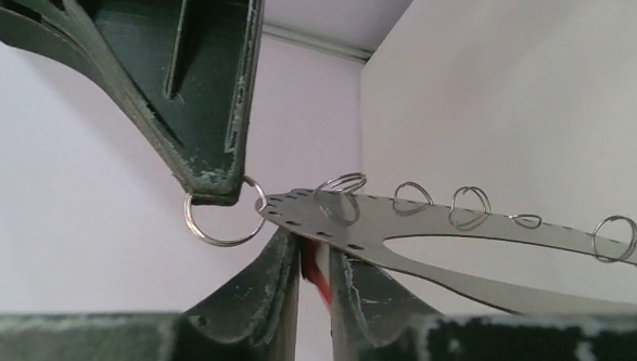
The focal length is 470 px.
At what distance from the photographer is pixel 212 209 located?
0.852 meters

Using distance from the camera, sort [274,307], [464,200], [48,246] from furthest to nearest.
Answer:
[48,246], [464,200], [274,307]

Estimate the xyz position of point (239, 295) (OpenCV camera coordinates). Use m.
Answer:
(-0.015, 0.022, 0.088)

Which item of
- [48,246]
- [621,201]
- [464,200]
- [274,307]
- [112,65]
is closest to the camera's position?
[274,307]

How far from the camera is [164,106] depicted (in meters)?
0.140

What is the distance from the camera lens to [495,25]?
645 millimetres

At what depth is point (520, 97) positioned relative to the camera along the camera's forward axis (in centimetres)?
57.6

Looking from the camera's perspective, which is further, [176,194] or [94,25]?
[176,194]

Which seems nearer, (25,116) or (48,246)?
(48,246)

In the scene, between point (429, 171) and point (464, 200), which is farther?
point (429, 171)

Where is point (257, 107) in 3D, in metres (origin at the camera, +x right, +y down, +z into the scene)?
(-0.127, -0.151, 0.970)

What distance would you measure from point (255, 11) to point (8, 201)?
750 mm

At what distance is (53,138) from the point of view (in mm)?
796

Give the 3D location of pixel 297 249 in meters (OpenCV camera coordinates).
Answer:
(-0.006, 0.019, 0.131)

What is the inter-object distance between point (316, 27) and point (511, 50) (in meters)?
0.551

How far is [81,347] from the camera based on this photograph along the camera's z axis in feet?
0.109

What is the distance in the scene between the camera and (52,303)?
2.301ft

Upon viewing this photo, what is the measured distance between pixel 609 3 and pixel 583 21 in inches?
1.24

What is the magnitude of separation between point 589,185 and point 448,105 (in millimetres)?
297

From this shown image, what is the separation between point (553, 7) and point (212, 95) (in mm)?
539

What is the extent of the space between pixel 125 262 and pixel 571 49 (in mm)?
704

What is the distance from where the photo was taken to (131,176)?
2.690 ft

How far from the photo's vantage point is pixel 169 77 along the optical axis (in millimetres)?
143
